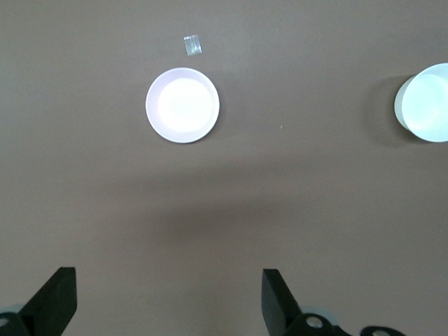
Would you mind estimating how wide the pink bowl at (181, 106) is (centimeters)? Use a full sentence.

The breadth of the pink bowl at (181, 106) is about 12.2 cm.

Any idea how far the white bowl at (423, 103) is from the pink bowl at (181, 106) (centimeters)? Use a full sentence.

The distance of the white bowl at (423, 103) from the pink bowl at (181, 106) is about 40.5 cm.

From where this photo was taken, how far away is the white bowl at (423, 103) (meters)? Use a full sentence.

Along the camera's viewing axis, the white bowl at (423, 103) is 0.520 m out.

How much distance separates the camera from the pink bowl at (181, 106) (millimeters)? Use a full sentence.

Along the camera's viewing axis, the pink bowl at (181, 106) is 543 mm out.

